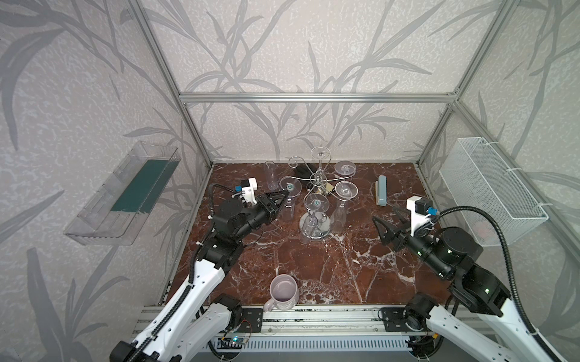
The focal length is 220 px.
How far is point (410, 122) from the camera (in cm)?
109.9
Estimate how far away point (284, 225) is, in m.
0.994
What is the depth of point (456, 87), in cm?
94.6
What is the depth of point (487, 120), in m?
0.838
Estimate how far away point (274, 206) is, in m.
0.617
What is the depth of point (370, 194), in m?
1.102
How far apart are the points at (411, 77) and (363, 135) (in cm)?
33.2
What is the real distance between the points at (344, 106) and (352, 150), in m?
0.281
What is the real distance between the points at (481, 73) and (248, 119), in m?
0.987
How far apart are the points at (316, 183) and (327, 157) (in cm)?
11.3
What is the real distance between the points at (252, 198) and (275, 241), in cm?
37.6
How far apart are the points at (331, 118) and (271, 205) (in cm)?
64.2
